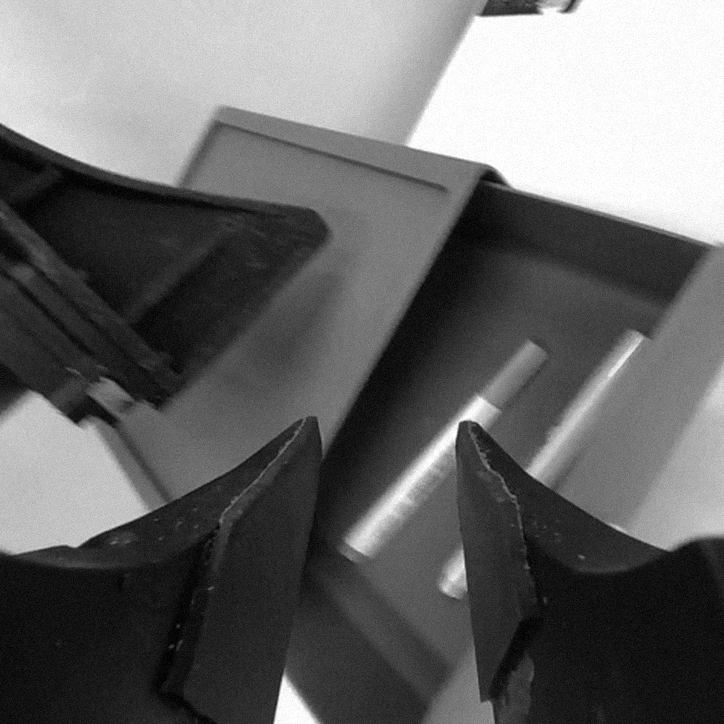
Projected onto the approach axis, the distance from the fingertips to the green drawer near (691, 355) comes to 1.4 inches.
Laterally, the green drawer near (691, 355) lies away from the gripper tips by 3.6 inches to the right.
